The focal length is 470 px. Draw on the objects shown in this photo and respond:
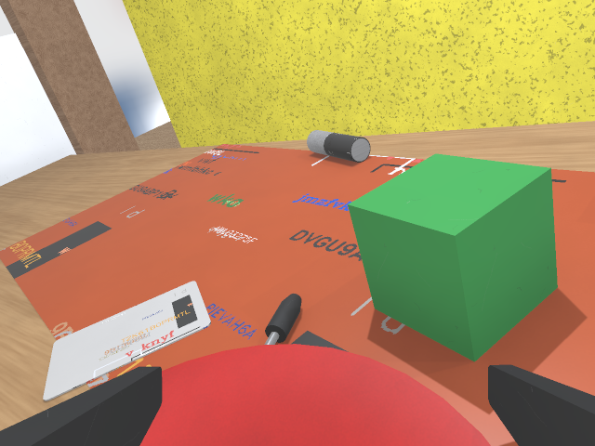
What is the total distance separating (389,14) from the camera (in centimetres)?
63.4

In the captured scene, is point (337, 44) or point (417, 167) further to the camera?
point (337, 44)

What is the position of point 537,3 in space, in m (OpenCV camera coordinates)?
(0.269, -0.246, 0.531)

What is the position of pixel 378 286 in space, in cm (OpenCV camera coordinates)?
(3.5, 2.8, 20.6)

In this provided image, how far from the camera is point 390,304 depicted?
205mm

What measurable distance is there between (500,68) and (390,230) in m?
0.50

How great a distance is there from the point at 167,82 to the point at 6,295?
70.4 centimetres

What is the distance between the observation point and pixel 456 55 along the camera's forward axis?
610 mm

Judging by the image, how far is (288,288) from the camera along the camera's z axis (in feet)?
0.83

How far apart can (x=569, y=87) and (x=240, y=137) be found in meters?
0.57

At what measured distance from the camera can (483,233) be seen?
16.0 centimetres

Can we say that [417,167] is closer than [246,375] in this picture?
No

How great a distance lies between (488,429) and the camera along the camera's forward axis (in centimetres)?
14.9

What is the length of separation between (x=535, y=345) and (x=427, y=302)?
0.04 meters

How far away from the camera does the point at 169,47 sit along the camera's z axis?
0.91 metres

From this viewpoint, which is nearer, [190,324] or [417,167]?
[417,167]

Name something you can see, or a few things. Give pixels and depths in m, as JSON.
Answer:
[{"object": "block", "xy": [459, 248], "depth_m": 0.155}, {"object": "plug", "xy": [284, 320], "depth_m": 0.215}, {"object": "card", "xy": [125, 338], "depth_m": 0.254}, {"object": "battery", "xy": [339, 145], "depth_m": 0.398}]

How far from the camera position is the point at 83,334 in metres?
0.27
